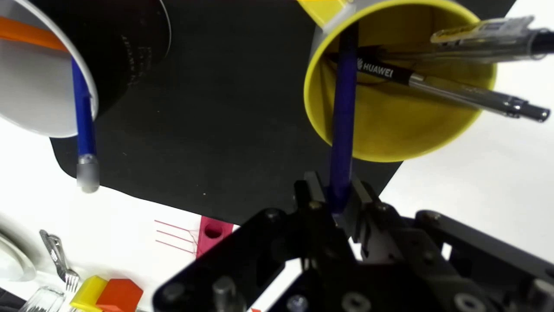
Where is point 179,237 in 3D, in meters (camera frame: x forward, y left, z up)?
(0.464, 0.144, -0.119)

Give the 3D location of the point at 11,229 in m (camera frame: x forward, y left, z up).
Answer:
(0.541, 0.459, -0.125)

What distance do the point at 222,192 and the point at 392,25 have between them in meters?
0.25

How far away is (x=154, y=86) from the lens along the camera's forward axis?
0.951 ft

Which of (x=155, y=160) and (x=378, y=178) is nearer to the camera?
(x=378, y=178)

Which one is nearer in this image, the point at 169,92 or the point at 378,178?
the point at 169,92

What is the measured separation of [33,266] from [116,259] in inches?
6.71

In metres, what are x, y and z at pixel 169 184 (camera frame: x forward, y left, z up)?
(0.379, 0.131, -0.033)

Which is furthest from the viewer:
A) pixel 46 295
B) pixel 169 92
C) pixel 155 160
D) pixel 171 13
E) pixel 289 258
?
pixel 46 295

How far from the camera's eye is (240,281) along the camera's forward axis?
0.09 metres

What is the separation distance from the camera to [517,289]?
0.10 meters

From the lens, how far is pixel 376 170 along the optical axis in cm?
31.2

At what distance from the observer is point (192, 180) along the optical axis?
0.37 metres

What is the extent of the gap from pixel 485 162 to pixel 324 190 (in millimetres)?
221

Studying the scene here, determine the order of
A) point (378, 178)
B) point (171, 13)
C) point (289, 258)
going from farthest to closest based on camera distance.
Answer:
point (378, 178), point (171, 13), point (289, 258)

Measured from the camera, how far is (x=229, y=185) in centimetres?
36.3

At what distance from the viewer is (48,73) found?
215mm

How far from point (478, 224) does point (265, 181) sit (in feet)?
0.78

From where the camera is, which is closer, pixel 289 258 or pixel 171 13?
pixel 289 258

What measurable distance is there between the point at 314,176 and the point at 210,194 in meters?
0.24

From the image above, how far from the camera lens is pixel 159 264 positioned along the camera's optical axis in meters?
0.53

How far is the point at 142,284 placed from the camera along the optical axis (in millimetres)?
597

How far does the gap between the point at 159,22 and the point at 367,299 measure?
0.24 m
